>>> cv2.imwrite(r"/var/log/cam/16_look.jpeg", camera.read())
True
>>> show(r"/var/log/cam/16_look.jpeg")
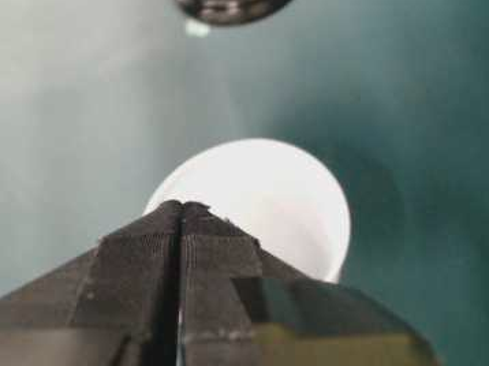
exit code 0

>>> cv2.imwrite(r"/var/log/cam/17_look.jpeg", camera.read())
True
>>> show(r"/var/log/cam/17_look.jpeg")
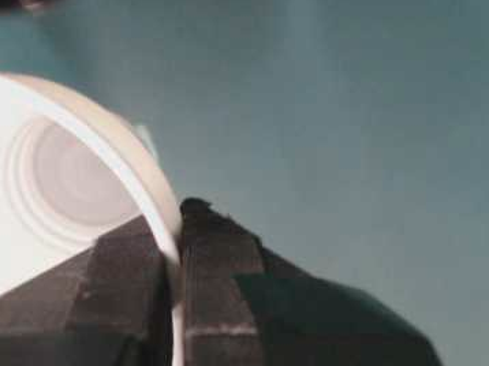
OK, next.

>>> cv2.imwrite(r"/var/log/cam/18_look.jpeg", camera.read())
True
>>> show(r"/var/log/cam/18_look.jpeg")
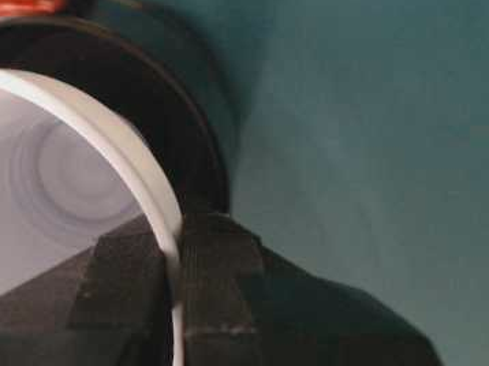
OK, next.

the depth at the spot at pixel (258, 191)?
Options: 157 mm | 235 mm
235 mm
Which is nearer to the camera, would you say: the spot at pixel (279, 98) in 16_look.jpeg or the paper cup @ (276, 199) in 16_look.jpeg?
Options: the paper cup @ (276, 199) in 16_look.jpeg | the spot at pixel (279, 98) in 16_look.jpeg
the paper cup @ (276, 199) in 16_look.jpeg
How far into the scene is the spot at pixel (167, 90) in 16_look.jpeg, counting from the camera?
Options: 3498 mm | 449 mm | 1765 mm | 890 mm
449 mm
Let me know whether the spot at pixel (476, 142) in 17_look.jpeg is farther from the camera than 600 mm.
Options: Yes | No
No
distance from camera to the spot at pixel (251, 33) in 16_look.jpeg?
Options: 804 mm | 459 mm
459 mm
